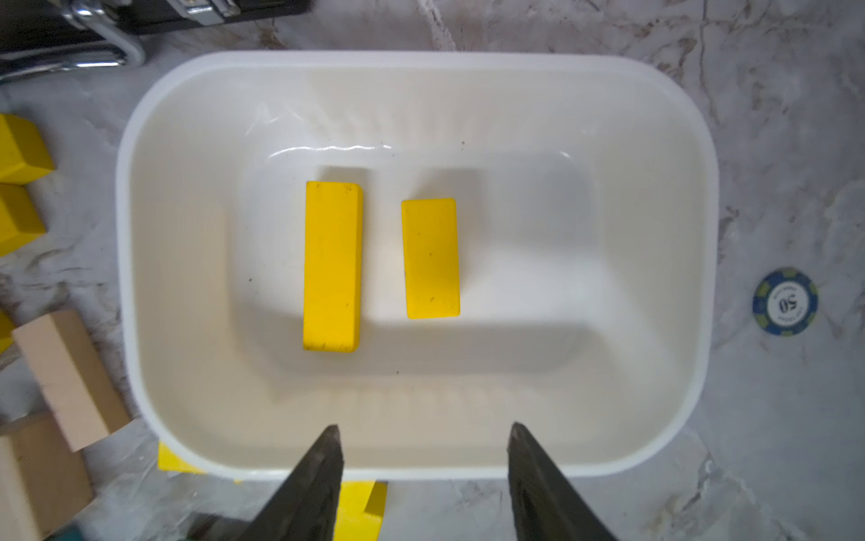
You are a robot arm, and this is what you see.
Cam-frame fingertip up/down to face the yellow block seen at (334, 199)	up
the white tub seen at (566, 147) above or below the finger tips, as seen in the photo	above
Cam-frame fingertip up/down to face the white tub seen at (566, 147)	up
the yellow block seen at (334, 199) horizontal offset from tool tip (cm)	5.2 left
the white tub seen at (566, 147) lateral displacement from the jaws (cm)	7.9 right
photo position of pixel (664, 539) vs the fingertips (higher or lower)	lower
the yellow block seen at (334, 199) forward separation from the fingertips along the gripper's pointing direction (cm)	10.2
